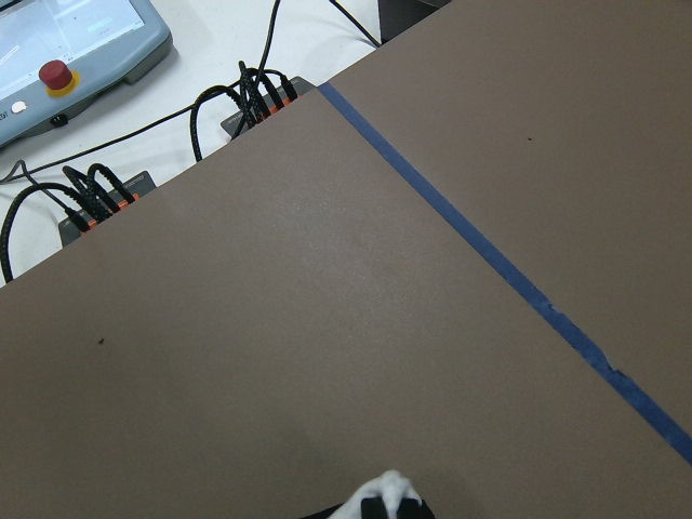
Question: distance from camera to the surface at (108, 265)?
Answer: Depth: 33 centimetres.

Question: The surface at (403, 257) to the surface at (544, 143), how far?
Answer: Straight line: 12 centimetres.

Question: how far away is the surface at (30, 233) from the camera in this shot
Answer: It's roughly 48 centimetres from the lens.

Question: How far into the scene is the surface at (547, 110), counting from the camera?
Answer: Roughly 34 centimetres from the viewpoint.

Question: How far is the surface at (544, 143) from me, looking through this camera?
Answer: That's 33 centimetres.

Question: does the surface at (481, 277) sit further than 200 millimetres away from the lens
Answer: yes

